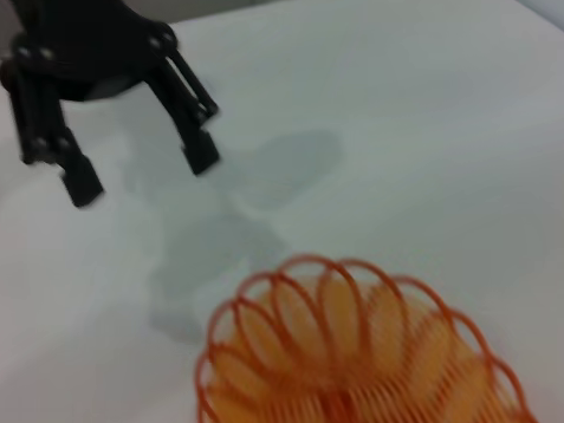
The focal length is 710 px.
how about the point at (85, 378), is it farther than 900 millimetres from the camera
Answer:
No
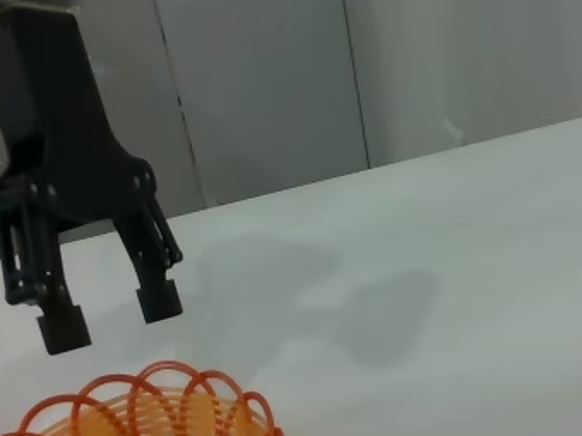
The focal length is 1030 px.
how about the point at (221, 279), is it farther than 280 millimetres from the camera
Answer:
Yes
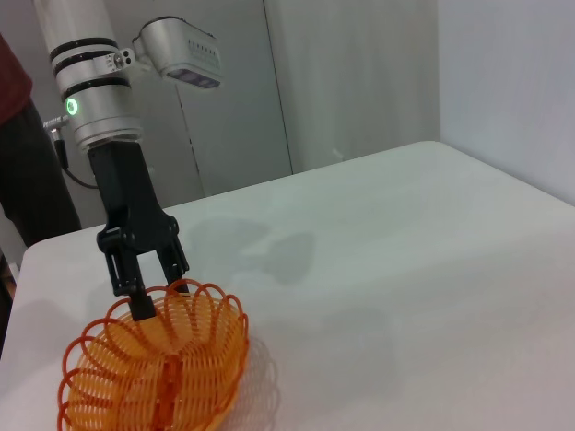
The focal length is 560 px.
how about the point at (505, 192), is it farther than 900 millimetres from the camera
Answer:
No
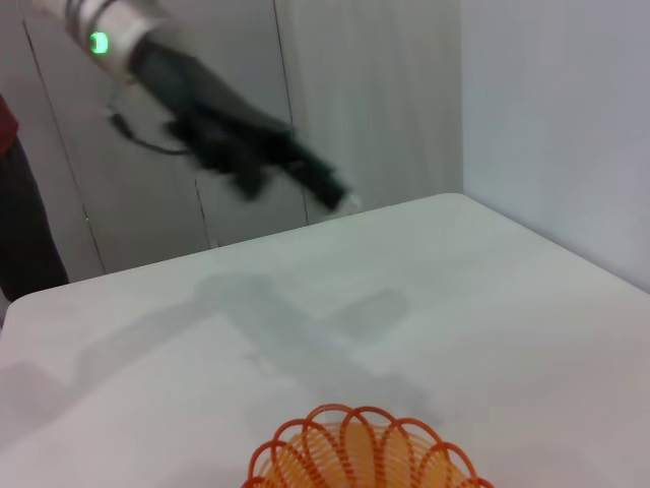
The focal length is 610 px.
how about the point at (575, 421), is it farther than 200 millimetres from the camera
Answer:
Yes
